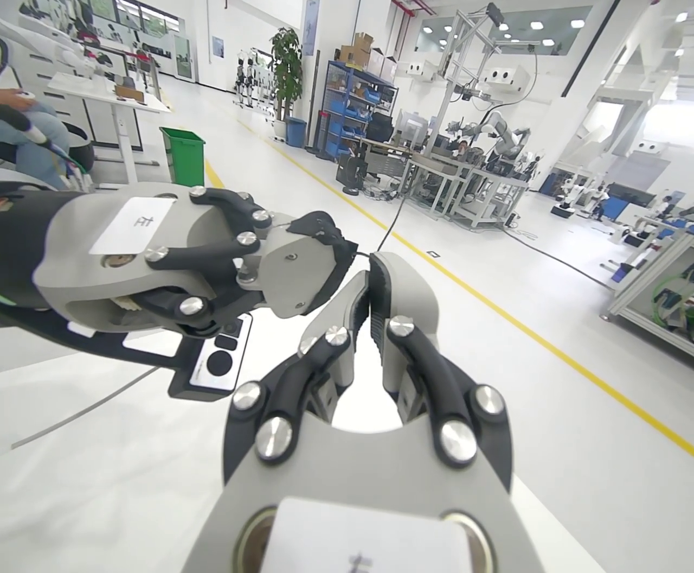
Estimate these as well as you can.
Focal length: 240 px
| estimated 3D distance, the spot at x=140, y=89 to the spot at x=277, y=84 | 11.3 ft |
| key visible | false |
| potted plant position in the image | x=287, y=59 |
